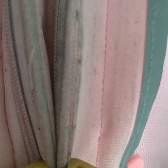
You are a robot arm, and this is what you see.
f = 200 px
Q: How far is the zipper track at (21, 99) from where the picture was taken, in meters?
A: Close to 0.081 meters.
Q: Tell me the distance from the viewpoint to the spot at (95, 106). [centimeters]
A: The depth is 11.7 centimeters.
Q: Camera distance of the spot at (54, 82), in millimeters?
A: Maybe 86 millimeters.
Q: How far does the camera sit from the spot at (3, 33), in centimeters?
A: Around 7.9 centimeters.
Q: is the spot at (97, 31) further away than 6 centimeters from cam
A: yes
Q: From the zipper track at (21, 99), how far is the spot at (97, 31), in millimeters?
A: That's roughly 53 millimeters.
